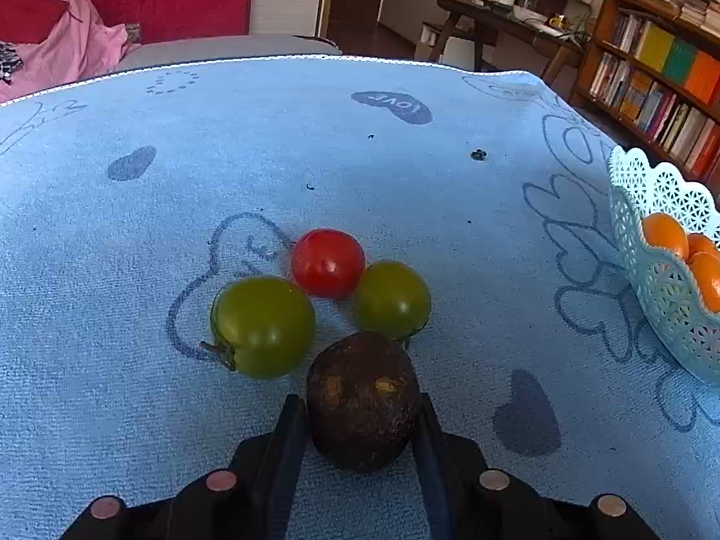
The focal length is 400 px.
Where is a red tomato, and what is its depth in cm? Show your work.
Pixel: (328, 263)
Edge pixels: (327, 228), (327, 299)
Apparent span = 299 − 228 = 71 px
Physical span ≈ 2.8 cm
Distance from the camera = focal length × physical span / apparent span = 400 × 2.8 / 71 = 15.8 cm
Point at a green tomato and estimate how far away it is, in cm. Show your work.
Pixel: (264, 325)
Edge pixels: (210, 327), (315, 327)
Apparent span = 315 − 210 = 105 px
Physical span ≈ 3.4 cm
Distance from the camera = focal length × physical span / apparent span = 400 × 3.4 / 105 = 13.0 cm
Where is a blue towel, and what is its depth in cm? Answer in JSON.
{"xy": [40, 331], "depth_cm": 12.4}
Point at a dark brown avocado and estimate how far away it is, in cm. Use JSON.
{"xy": [363, 400], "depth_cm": 10.4}
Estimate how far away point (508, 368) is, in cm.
15.3
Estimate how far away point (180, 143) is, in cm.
22.2
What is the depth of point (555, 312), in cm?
17.8
